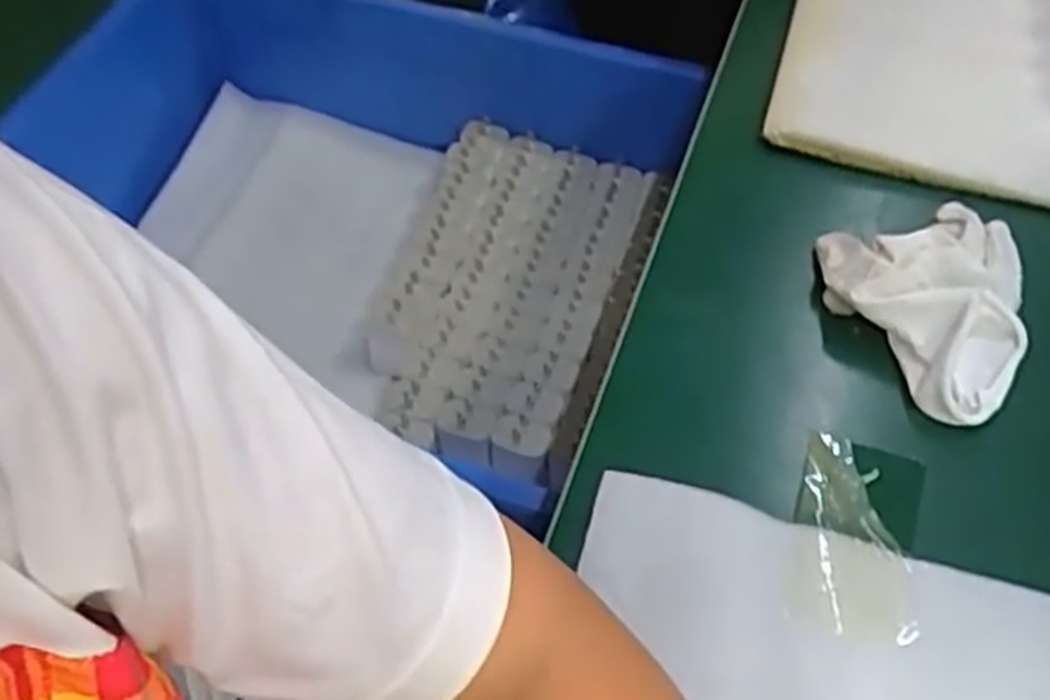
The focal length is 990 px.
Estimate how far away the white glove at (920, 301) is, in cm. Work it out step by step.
Opposite edges: (951, 202), (951, 425)
True span ≈ 11.3 cm
Span in pixels = 425 − 202 = 223 px
Depth = focal length × true span / span in pixels = 990 × 11.3 / 223 = 50.2 cm
